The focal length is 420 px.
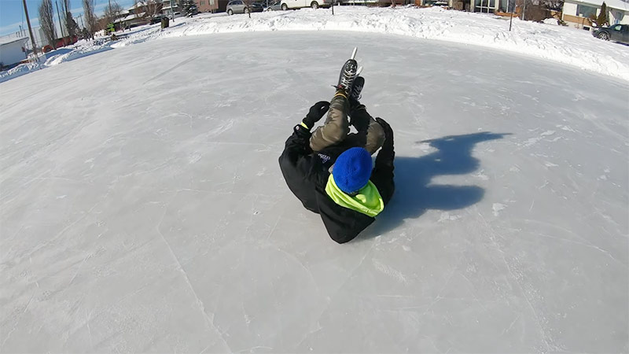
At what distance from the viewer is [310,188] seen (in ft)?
7.20

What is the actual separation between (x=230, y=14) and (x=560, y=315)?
29.8m

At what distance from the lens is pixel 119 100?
16.9 feet

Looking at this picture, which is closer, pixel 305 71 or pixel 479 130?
pixel 479 130

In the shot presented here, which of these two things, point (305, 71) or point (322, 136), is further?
point (305, 71)

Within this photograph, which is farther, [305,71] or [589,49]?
[589,49]

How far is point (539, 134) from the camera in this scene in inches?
139

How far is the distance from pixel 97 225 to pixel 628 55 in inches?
316

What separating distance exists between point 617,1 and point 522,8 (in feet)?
20.8

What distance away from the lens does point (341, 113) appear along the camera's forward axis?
236cm

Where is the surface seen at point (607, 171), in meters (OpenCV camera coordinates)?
(2.07, -0.04, 2.95)

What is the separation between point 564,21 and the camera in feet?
82.6

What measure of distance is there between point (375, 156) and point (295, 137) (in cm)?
88

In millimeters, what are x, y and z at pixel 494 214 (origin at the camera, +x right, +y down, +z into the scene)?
(1053, 219, 2451)

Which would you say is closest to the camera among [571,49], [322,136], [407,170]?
[322,136]

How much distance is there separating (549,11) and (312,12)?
61.1 ft

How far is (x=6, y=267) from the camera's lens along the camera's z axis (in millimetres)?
2352

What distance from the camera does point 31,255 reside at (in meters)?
2.43

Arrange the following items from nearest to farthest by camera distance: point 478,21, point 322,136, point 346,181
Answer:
point 346,181
point 322,136
point 478,21

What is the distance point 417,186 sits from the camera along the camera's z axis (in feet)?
8.92

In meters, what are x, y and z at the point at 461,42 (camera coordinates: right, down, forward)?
(3.02, -2.77, 8.60)

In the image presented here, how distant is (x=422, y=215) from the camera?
2441mm

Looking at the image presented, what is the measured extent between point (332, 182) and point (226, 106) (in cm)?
284
